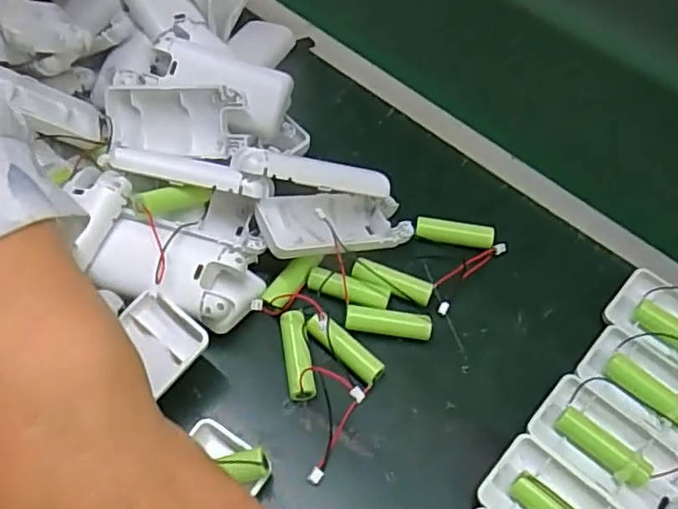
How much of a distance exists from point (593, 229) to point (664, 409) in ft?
0.418

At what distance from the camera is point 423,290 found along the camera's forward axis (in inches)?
14.53

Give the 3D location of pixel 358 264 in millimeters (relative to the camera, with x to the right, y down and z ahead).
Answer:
(12, 6, 371)

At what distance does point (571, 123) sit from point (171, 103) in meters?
0.320

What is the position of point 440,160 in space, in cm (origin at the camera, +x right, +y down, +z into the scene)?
(7.2, -6.7, 43.8)

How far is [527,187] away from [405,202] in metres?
0.093

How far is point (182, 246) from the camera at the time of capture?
35.0 cm

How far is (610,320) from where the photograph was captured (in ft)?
1.184

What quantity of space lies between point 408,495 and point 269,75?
265mm

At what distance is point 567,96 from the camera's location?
0.520 m

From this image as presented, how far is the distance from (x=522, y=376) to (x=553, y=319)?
4.5 cm

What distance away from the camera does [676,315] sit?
0.364 m

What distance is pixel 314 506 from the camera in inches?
12.14

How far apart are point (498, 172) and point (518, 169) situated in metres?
0.017

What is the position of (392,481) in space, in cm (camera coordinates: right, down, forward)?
(2.7, 11.6, 31.7)

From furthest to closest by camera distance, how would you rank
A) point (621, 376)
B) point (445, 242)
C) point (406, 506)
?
point (445, 242), point (621, 376), point (406, 506)

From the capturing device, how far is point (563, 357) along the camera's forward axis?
1.149 feet

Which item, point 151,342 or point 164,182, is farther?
point 164,182

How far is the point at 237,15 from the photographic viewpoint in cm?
48.2

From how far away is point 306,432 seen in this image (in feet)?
1.082

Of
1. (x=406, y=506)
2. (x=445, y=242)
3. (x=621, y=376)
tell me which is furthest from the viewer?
(x=445, y=242)

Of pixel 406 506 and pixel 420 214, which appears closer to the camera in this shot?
pixel 406 506

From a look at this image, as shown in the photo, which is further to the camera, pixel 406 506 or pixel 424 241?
pixel 424 241
